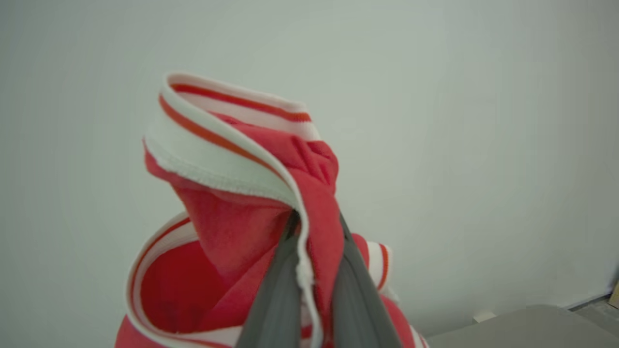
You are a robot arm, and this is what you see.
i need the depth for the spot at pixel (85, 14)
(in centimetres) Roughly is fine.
34 centimetres

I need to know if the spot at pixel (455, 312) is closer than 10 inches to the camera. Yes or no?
no

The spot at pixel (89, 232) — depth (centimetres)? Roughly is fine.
41 centimetres

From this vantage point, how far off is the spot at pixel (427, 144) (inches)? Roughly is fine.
22 inches

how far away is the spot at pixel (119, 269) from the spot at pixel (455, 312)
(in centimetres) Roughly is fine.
89 centimetres

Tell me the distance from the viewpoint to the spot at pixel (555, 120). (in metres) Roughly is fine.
0.63 metres

